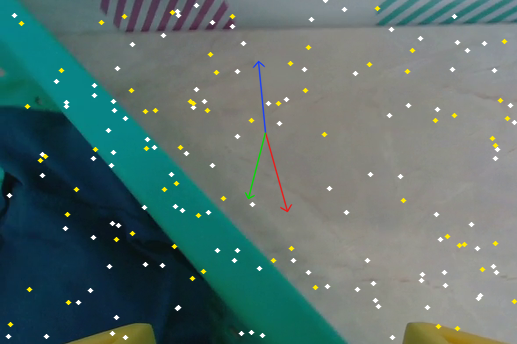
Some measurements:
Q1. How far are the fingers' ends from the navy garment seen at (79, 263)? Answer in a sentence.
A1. The straight-line distance between the gripper tips and the navy garment seen at (79, 263) is 9.2 cm.

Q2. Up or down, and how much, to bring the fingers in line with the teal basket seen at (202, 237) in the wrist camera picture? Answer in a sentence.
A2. Relative to where the jaws point in the wrist view, the teal basket seen at (202, 237) is 3.2 cm up.

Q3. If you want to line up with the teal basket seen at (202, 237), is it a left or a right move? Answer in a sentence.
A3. The teal basket seen at (202, 237) is positioned to the gripper's left.

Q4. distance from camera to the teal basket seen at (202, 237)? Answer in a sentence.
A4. The image puts the teal basket seen at (202, 237) at a depth of 7.9 cm.

